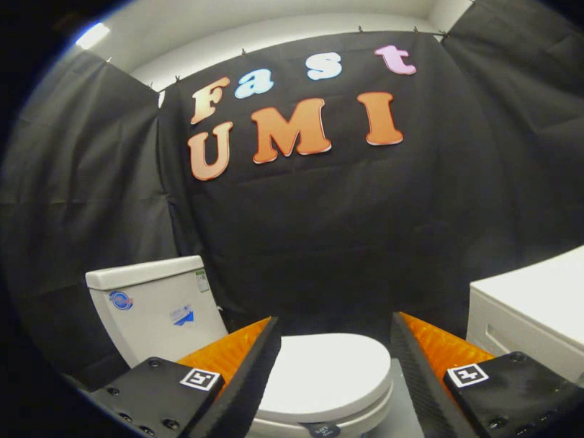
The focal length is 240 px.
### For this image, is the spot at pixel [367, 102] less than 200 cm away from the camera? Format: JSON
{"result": true}

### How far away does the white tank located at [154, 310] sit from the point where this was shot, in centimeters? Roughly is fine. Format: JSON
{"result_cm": 49}

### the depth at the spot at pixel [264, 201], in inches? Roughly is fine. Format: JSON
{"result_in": 46}

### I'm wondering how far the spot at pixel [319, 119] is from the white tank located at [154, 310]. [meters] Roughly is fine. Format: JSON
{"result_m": 1.11}

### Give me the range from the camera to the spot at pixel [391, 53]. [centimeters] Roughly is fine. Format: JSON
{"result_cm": 92}

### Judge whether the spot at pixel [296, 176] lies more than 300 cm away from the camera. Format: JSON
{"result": false}

